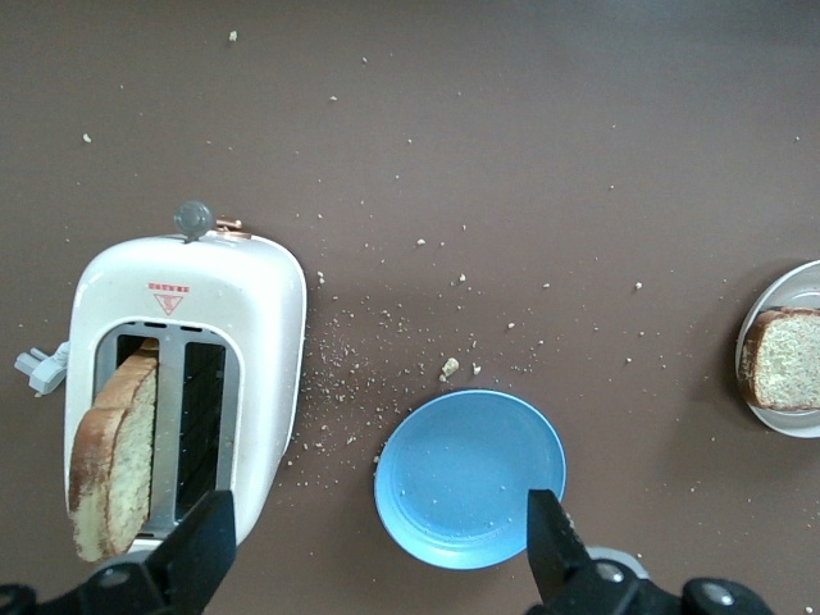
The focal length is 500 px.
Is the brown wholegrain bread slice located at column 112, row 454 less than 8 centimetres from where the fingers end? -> no
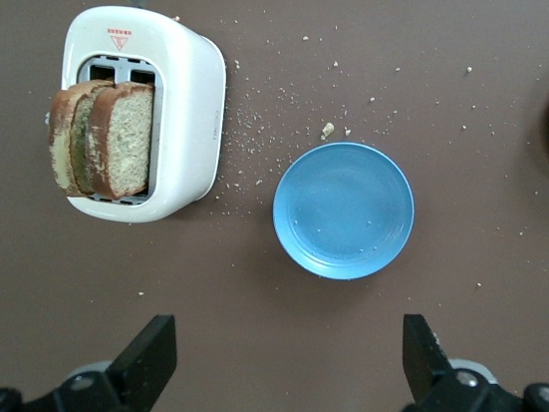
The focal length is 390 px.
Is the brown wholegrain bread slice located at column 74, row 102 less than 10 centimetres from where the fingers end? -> no
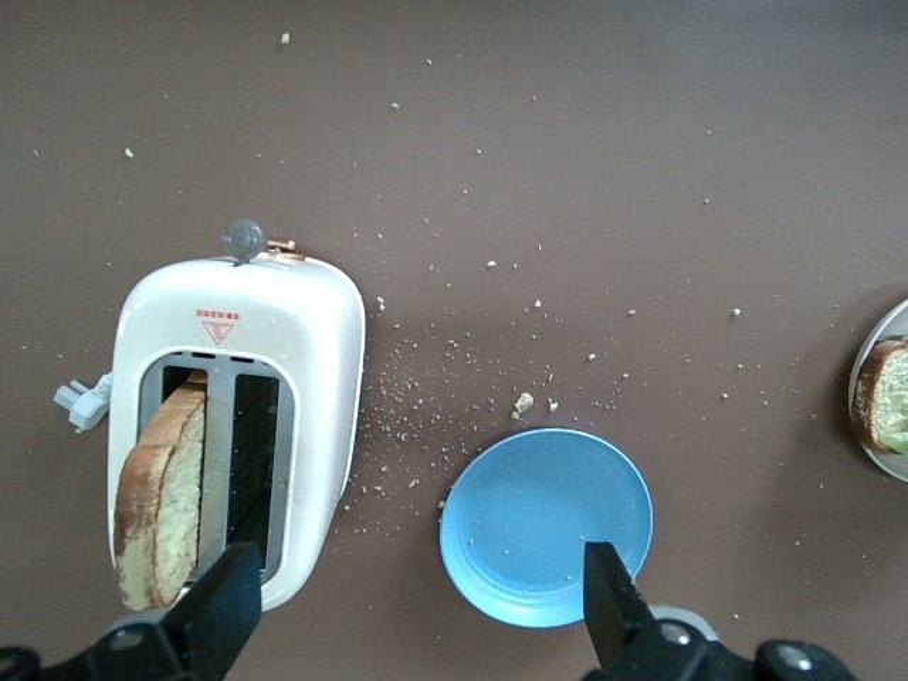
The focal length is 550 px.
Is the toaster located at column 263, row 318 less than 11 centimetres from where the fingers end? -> no
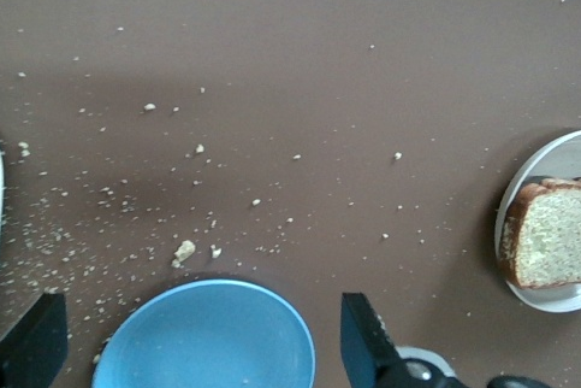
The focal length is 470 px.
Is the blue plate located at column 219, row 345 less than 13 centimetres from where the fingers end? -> no
